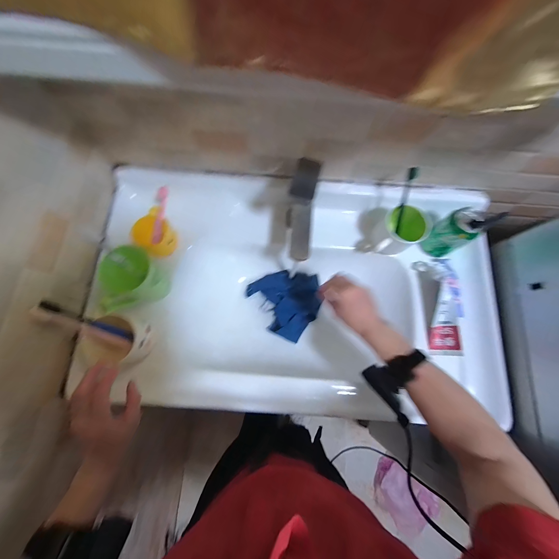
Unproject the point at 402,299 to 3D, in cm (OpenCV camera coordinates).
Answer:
(27.1, 4.5, 55.1)

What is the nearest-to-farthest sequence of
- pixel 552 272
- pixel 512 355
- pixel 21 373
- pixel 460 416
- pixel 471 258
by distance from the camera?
pixel 460 416 < pixel 21 373 < pixel 552 272 < pixel 512 355 < pixel 471 258

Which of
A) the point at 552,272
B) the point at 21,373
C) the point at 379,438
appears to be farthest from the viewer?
the point at 379,438

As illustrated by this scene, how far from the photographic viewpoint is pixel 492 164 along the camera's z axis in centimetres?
45.9

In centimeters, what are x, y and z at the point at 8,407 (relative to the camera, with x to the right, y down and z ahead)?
(-37.8, 17.9, 34.8)

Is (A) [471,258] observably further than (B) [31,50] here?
Yes

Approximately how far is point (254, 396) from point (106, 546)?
0.257 metres

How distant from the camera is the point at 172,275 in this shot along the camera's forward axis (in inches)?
21.40

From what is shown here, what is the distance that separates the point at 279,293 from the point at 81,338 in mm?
412

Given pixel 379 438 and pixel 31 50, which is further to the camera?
pixel 379 438

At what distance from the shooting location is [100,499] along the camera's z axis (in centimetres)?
32.5

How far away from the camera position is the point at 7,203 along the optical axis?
0.327 m

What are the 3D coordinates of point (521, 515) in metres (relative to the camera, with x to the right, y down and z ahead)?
(0.198, 0.192, 0.204)

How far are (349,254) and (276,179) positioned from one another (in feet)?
0.833

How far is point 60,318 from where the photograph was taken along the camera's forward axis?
1.377ft

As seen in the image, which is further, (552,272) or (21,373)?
(552,272)

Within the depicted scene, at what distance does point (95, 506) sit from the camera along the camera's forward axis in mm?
320

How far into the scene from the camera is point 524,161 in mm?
446

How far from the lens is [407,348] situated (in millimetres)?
366

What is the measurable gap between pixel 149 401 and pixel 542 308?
705 millimetres

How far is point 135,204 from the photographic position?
526 millimetres

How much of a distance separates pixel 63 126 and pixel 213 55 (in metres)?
0.384

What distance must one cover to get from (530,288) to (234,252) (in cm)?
58.1
